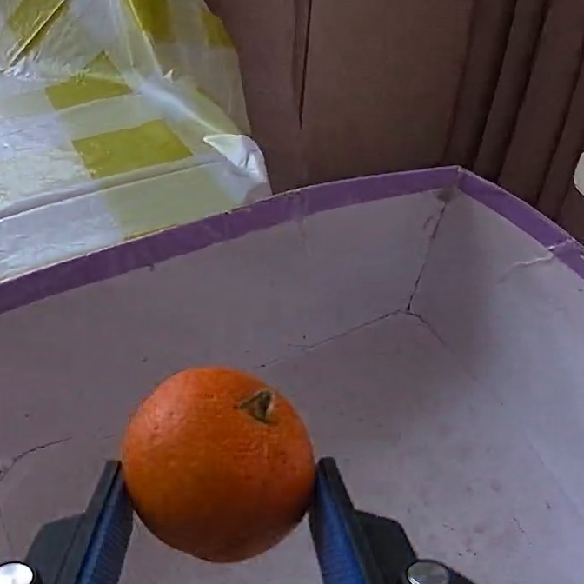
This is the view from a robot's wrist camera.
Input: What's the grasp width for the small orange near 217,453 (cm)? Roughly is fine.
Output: 4
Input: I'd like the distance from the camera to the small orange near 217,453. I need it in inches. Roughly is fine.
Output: 4
